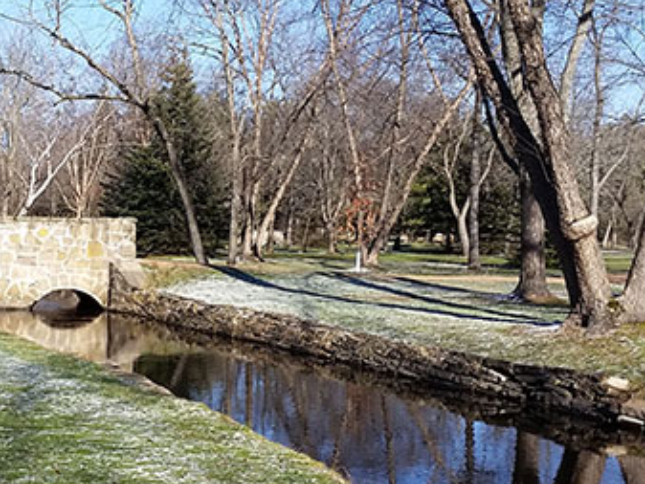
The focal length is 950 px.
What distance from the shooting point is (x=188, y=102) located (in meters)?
32.2

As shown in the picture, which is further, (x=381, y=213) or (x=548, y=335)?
(x=381, y=213)

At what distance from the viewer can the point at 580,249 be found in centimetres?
1151

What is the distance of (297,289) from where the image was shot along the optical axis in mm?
20214

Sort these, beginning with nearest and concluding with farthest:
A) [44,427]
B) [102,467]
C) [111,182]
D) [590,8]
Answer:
[102,467] < [44,427] < [590,8] < [111,182]

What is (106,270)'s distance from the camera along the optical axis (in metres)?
21.7

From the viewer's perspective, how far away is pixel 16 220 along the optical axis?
20945 millimetres

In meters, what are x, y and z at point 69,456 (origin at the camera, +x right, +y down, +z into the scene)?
(-1.67, 1.42, 6.25)

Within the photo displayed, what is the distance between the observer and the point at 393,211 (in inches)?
1086

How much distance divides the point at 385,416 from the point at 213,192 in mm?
21922

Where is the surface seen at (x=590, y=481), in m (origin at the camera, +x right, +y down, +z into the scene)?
(2.29, 2.05, 8.18)

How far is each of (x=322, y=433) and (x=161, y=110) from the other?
23.5 m

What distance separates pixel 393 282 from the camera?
2233cm

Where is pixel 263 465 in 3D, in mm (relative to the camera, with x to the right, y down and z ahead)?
(-411, 1546, 6557)

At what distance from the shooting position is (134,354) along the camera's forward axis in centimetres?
1518

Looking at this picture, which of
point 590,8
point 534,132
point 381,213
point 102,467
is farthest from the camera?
point 381,213

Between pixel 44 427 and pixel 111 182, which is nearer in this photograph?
pixel 44 427

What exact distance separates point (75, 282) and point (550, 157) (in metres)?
13.4

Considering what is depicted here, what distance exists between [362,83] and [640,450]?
1943cm

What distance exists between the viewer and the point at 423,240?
54.8m

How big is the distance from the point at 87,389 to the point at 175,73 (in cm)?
2479

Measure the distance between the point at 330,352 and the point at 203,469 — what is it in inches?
325

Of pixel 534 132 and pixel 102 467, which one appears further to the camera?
pixel 534 132
